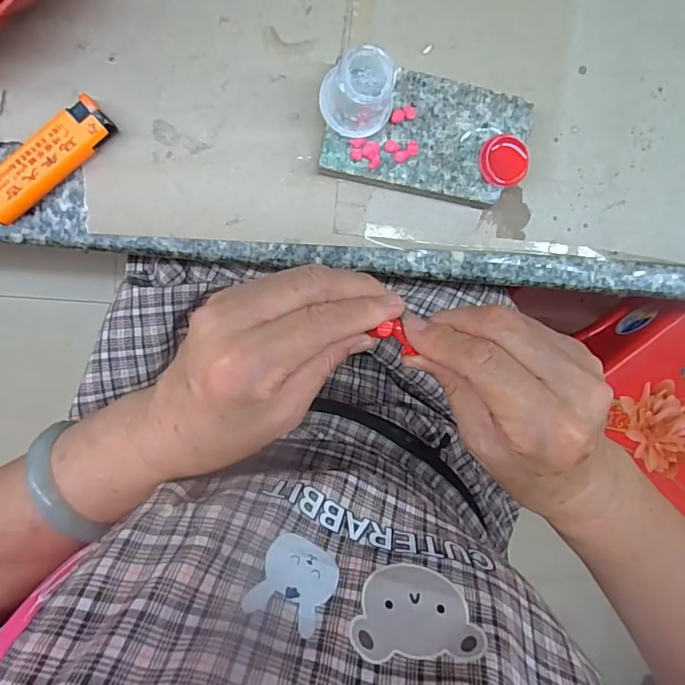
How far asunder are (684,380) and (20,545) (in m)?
0.681

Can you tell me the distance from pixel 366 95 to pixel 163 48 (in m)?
0.125

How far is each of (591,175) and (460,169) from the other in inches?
3.48

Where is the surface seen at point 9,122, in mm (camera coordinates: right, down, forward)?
(-178, -118, 246)

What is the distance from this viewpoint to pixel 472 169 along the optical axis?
0.259 m

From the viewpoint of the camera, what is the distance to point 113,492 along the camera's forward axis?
0.746ft

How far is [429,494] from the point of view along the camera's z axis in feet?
1.049

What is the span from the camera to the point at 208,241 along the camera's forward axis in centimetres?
27.1

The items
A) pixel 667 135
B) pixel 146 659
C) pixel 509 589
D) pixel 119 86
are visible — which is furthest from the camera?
pixel 667 135

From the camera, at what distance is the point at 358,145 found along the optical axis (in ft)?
0.808

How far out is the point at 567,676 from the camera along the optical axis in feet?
0.652

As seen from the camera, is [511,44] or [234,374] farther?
[511,44]

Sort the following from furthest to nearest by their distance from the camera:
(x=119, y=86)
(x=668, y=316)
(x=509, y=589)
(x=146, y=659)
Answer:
1. (x=668, y=316)
2. (x=119, y=86)
3. (x=509, y=589)
4. (x=146, y=659)

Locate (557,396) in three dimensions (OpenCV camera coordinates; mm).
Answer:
(86, 21, 192)

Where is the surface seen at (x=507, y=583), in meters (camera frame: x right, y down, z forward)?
(0.076, 0.110, 0.225)

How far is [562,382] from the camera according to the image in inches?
7.60

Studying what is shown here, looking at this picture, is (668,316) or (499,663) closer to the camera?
(499,663)

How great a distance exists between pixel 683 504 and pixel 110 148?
744mm

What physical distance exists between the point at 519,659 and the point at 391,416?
17.7 cm

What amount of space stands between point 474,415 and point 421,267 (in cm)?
10.3

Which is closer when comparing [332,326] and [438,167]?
[332,326]

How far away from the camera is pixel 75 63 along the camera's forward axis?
0.243 m

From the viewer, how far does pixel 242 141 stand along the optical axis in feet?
0.860
